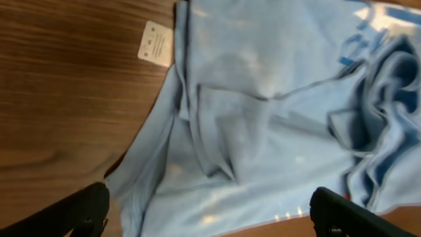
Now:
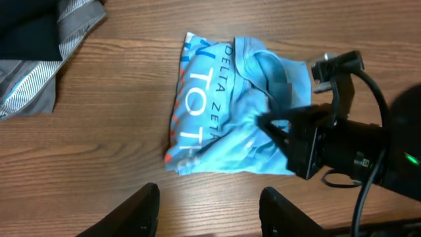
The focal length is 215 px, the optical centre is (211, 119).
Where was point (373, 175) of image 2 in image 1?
moved
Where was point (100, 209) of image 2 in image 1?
out of view
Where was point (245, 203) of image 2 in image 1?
out of view
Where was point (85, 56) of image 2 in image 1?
out of view
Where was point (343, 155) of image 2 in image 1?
out of view
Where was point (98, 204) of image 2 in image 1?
out of view
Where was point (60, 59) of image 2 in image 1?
out of view
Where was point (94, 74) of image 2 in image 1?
out of view
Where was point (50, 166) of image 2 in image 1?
out of view
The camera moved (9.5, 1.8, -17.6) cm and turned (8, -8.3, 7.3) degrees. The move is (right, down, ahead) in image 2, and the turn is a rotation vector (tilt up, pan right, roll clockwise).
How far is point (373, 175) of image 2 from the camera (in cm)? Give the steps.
In image 1: it moved, so can't triangulate
Depth ≈ 19.3 cm
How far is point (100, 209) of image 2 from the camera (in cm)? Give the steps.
In image 1: out of view, so can't triangulate
Depth ≈ 35.9 cm
